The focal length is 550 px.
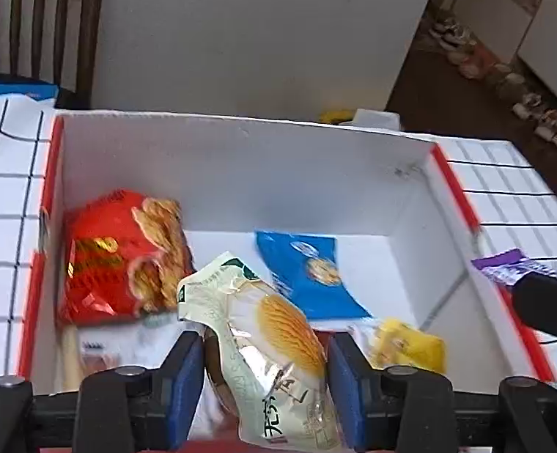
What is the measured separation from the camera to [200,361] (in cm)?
13.6

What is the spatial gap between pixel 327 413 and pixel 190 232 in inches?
11.93

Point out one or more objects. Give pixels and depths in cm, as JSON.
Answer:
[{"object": "pale green crinkled cracker packet", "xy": [272, 356], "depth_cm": 14.5}]

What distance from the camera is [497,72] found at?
2503 mm

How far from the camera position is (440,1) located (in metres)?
2.956

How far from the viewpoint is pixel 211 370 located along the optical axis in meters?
0.152

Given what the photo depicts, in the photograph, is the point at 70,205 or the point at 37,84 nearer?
the point at 70,205

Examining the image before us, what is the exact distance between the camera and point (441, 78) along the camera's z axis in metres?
2.470

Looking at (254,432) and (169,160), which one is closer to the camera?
(254,432)

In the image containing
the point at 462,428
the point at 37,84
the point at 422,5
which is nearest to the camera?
the point at 462,428

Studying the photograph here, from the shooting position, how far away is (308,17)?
3.990 feet

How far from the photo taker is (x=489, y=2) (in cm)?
263.0

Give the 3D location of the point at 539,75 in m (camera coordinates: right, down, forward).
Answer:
(1.265, -0.720, 2.375)

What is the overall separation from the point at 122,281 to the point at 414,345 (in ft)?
0.612

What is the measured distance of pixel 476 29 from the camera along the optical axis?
9.059 ft

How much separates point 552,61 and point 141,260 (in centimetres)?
251.1

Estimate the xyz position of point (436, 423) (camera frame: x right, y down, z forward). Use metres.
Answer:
(0.026, 0.032, 0.083)

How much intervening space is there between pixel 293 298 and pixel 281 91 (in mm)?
1061
